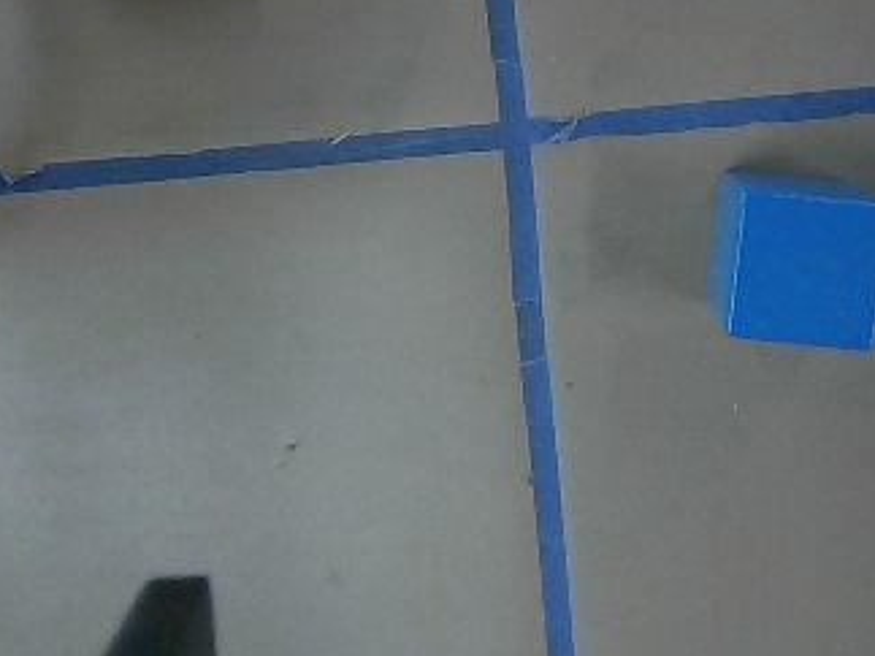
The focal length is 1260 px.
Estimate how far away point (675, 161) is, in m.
0.452
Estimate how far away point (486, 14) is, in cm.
45.0
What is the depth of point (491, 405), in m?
0.465
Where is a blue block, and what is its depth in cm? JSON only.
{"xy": [800, 245], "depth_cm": 40.1}
